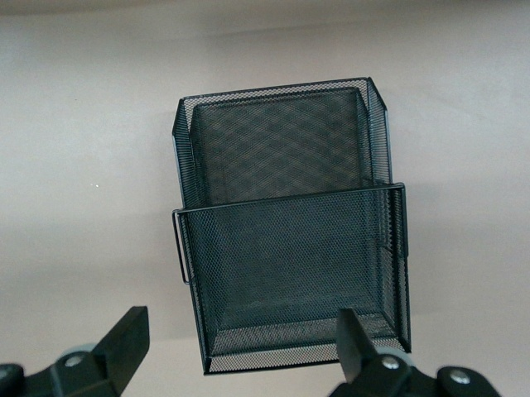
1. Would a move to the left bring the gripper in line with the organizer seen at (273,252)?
No
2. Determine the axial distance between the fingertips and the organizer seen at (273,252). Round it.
~32 centimeters
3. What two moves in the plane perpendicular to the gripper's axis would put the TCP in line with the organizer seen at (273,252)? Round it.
Right by 2 centimeters, then down by 6 centimeters
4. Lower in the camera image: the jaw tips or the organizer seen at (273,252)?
The jaw tips
